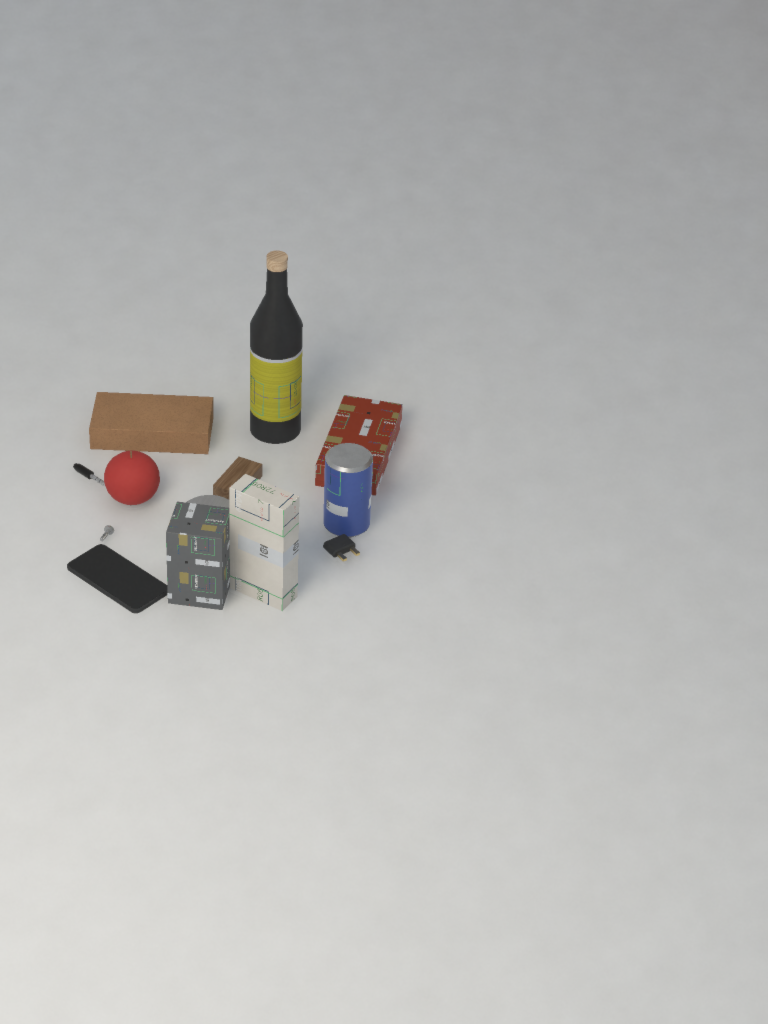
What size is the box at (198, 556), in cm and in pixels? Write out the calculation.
Physical size ~ 13.9 cm
Opposite edges: (198, 504), (198, 606)
Apparent size = 606 - 504 = 102 px
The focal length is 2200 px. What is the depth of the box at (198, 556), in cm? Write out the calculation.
Distance = focal length * physical size / apparent size = 2200 * 13.9 / 102 = 299.8 cm
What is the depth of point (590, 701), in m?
2.84
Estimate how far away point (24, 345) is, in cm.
342.1
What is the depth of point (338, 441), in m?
3.19
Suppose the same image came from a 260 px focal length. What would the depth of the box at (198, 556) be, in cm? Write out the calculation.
Distance = focal length * physical size / apparent size = 260 * 13.9 / 102 = 35.4 cm
